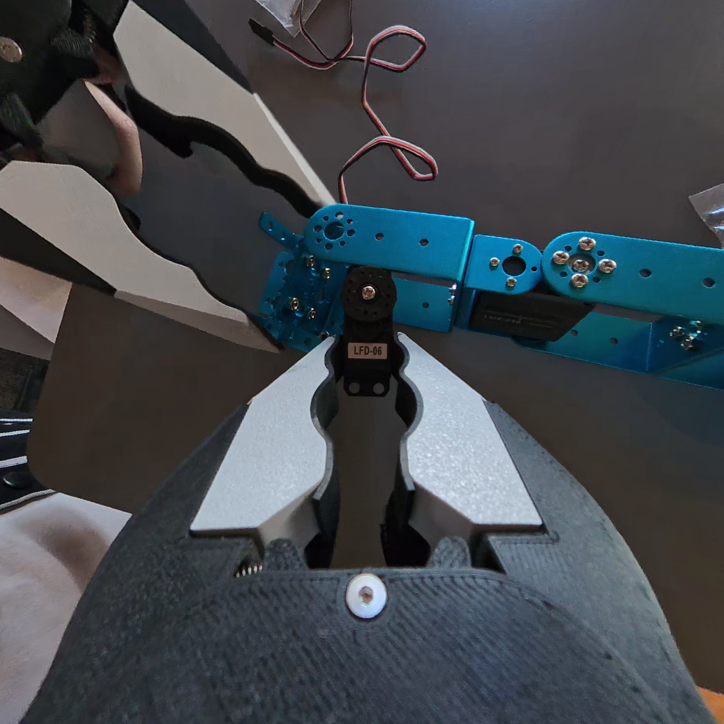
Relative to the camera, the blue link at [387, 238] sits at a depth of 12.3 cm.
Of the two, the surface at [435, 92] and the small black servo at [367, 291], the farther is the surface at [435, 92].
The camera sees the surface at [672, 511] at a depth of 15.9 cm.
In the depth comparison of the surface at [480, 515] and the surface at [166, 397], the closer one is the surface at [480, 515].
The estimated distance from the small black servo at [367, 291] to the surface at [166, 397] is 14.1 cm.
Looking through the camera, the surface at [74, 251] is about 11.1 cm away.
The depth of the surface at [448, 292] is 16.0 cm.
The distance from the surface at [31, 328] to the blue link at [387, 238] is 75.2 cm.
